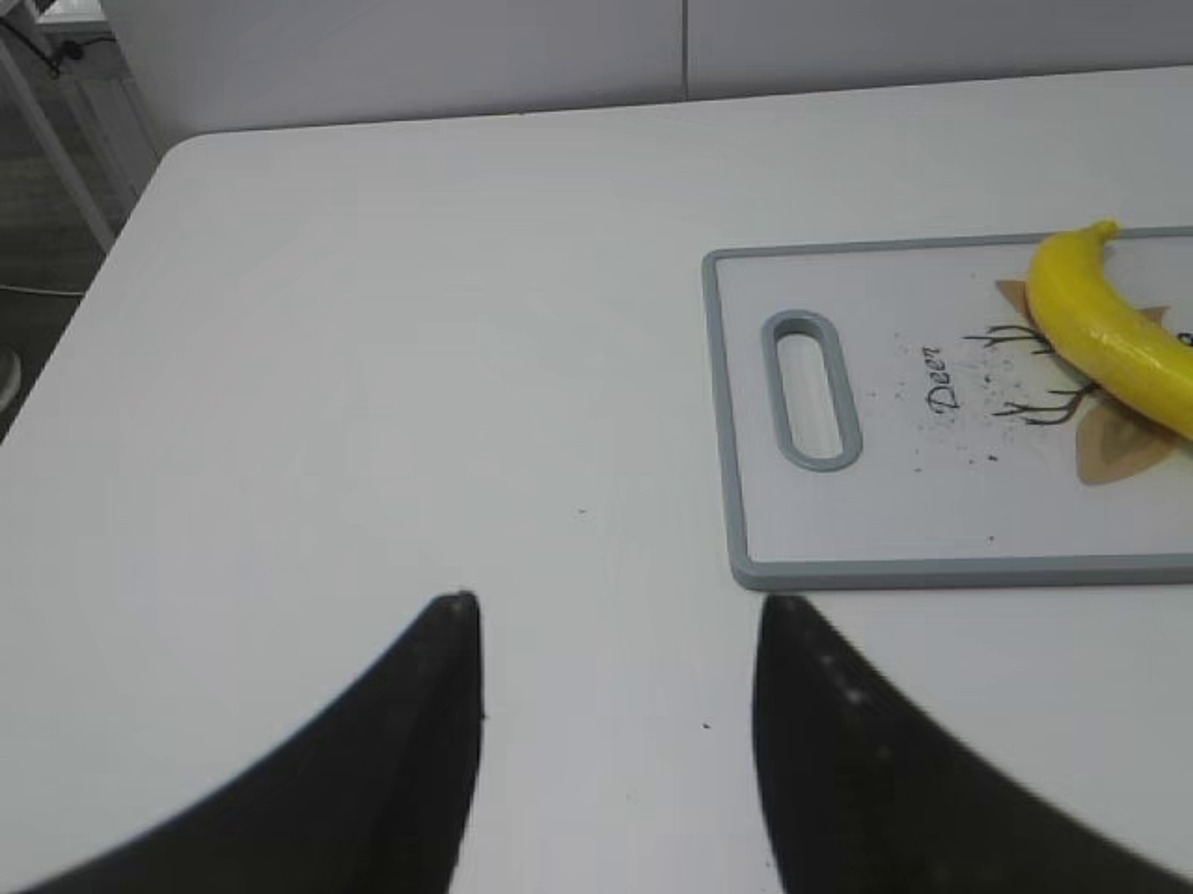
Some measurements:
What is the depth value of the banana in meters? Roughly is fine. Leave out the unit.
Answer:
0.44
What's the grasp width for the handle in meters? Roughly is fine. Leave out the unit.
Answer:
0.04
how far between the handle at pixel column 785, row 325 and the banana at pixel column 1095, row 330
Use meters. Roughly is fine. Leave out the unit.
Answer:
0.15
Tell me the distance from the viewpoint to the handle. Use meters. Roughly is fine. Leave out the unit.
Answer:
0.50
